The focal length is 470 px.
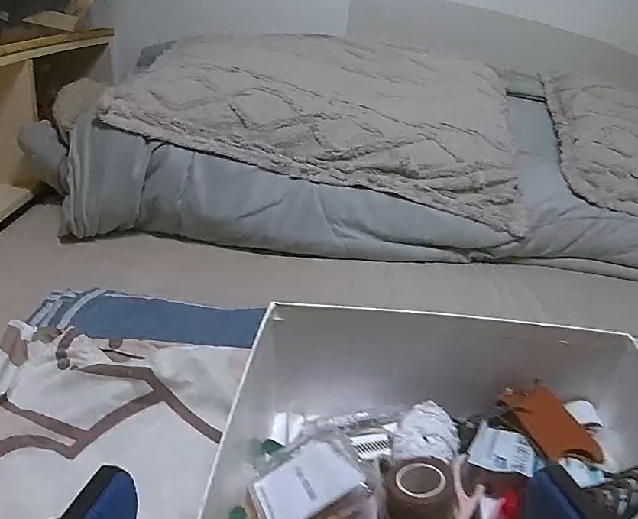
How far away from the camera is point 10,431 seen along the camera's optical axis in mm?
319

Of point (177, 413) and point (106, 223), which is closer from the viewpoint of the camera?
point (177, 413)

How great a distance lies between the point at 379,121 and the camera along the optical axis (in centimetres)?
73.9

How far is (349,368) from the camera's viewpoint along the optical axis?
37.2 cm

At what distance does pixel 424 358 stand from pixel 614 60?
3.469ft

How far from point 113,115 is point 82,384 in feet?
1.448

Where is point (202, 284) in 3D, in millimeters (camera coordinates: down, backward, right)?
(30, -596, -151)

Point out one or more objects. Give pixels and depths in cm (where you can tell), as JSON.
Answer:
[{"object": "orange leather case", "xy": [545, 425], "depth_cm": 30.4}, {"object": "brown tape roll", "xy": [416, 486], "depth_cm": 26.0}, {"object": "white box", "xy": [218, 449]}, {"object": "cartoon-print cloth", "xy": [87, 394], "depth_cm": 37.0}]

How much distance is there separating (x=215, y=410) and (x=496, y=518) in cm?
24.9

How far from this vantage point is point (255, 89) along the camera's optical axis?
71.8cm

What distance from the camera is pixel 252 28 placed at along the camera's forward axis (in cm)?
99.8

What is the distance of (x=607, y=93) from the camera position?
2.722 feet

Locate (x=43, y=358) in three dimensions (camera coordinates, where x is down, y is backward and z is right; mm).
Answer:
(86, -395, -271)

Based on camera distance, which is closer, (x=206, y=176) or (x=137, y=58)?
(x=206, y=176)

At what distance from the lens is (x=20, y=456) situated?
11.98 inches

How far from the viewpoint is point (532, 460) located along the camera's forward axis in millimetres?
273

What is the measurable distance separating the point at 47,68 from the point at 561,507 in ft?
4.309

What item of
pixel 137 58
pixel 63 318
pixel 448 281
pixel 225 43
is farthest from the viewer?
pixel 137 58
